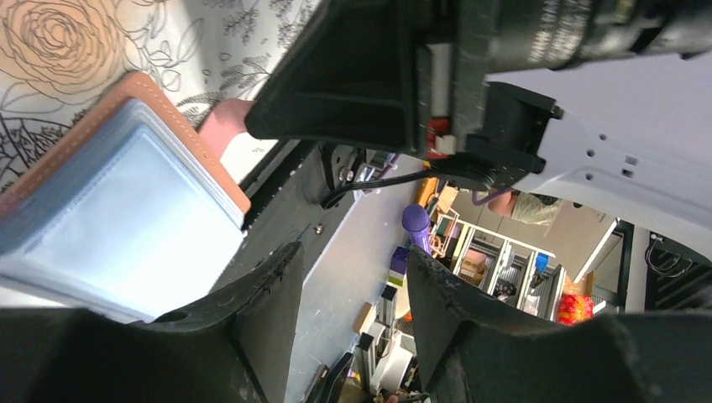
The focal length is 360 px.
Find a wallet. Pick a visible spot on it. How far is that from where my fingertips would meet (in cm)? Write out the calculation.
Where the fingertips would meet: at (352, 250), depth ≈ 14.9 cm
Wallet: at (122, 213), depth ≈ 13.2 cm
Forward = object depth - fingertip depth = 13.2 - 14.9 = -1.7 cm
Right of the fingertips ≈ -8.5 cm
Down from the fingertips ≈ -1.6 cm
Straight-line distance = √(forward² + right² + down²) = √((-1.7)² + (-8.5)² + (-1.6)²) = 8.8 cm
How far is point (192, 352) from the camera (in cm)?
5.0
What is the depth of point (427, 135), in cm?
14.2
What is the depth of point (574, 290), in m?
3.831
